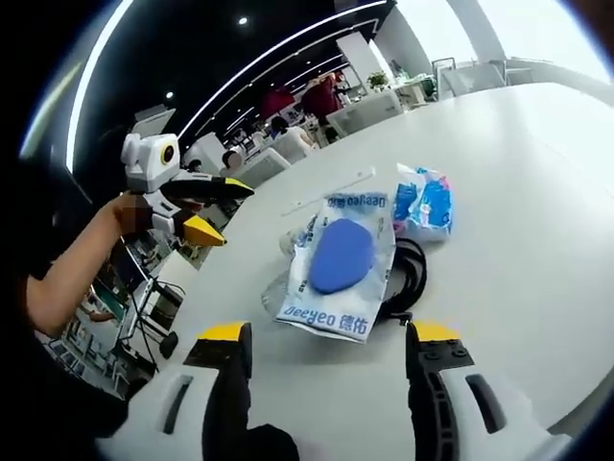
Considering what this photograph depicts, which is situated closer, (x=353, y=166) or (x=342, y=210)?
(x=342, y=210)

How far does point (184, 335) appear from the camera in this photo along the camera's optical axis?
1.449ft

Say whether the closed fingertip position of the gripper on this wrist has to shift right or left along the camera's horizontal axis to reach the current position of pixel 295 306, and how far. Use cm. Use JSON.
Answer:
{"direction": "left", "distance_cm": 4.7}

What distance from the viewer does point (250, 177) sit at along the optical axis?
122.4 centimetres

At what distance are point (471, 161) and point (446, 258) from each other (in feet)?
0.863

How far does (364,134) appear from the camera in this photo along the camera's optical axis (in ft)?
2.858

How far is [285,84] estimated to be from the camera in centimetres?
440.3

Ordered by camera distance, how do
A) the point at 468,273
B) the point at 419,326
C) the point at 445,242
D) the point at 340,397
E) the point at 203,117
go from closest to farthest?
the point at 419,326
the point at 340,397
the point at 468,273
the point at 445,242
the point at 203,117

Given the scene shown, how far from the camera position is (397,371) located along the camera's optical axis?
17.5cm

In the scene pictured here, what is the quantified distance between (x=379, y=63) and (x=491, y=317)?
5.644 m

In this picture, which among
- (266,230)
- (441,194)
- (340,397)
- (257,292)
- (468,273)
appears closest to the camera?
(340,397)

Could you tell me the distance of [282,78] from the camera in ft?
14.097

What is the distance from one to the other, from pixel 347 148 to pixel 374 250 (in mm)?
688

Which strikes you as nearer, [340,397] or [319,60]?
[340,397]

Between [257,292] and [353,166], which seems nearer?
[257,292]

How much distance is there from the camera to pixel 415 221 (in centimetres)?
25.5

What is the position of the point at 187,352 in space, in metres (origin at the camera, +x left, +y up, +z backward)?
(0.359, -0.307, -0.374)

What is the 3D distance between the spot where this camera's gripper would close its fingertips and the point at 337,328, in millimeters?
84

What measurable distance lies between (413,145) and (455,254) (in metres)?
0.420

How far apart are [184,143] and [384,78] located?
501.1 centimetres

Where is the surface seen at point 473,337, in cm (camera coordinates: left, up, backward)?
(-15.5, -10.8, -15.2)

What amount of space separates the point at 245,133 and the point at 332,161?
3.202m

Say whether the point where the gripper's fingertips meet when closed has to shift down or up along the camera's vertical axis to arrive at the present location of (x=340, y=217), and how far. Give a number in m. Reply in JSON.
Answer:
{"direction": "up", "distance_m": 0.082}

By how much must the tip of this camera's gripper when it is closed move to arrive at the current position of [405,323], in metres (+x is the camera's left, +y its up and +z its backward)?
(-0.081, -0.047, -0.080)

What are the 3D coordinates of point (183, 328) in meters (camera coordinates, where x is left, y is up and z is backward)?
(0.442, -0.293, -0.472)

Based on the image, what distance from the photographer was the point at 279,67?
3.862 metres

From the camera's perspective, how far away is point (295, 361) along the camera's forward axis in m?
0.245
